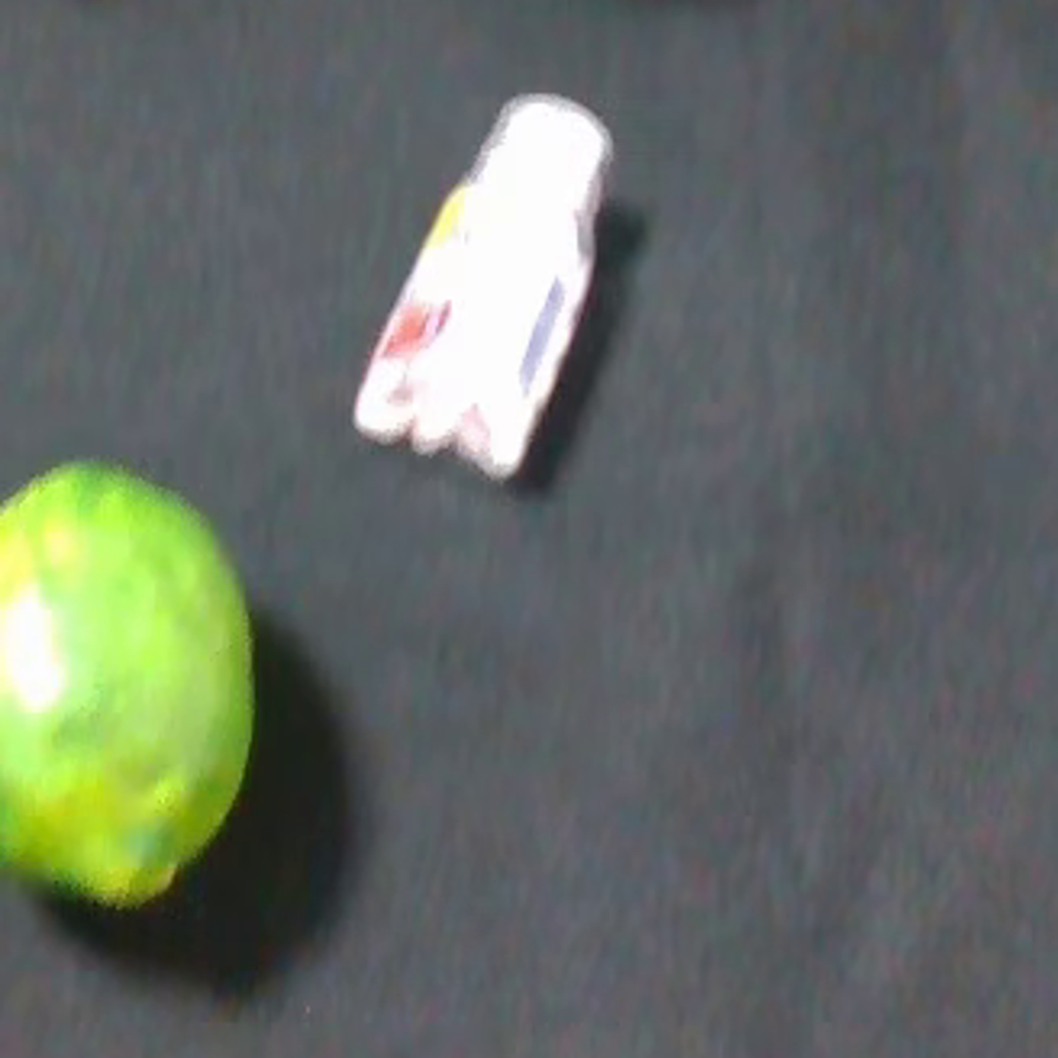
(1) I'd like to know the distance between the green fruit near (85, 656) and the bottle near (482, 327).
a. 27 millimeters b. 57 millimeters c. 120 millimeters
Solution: c
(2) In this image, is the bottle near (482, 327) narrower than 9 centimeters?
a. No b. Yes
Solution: b
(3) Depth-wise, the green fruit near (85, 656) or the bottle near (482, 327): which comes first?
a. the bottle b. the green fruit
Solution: b
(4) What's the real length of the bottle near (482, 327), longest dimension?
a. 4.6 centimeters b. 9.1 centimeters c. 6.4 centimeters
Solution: b
